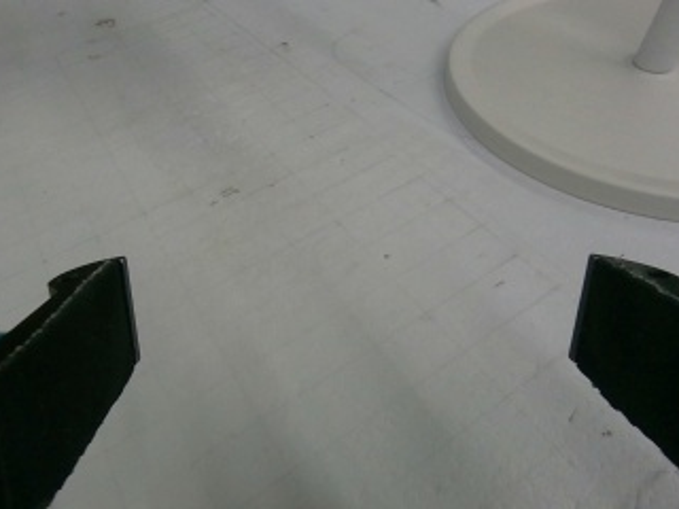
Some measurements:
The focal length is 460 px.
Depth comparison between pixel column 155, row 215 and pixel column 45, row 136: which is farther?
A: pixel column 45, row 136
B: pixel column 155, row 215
A: pixel column 45, row 136
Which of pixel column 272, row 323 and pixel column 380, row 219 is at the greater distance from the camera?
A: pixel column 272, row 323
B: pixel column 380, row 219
B: pixel column 380, row 219
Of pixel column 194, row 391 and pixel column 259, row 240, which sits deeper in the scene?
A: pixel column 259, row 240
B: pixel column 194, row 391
A: pixel column 259, row 240
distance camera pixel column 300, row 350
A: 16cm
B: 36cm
A: 16cm
